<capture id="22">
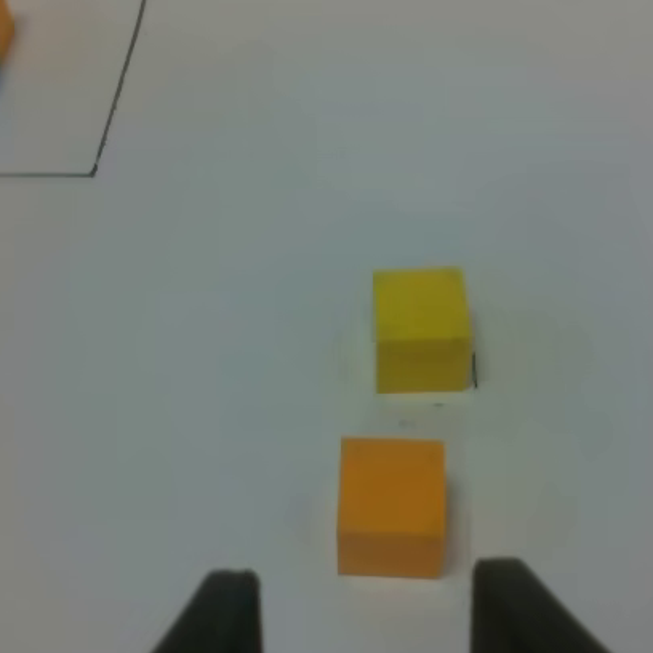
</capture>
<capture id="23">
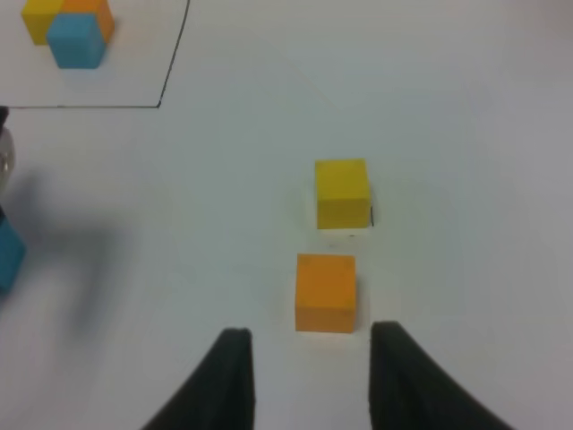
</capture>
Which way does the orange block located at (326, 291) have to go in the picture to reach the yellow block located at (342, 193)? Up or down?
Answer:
Up.
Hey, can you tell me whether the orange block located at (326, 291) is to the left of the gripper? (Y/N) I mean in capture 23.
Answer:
N.
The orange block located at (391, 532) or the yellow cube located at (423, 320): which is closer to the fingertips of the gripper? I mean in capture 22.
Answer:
The orange block.
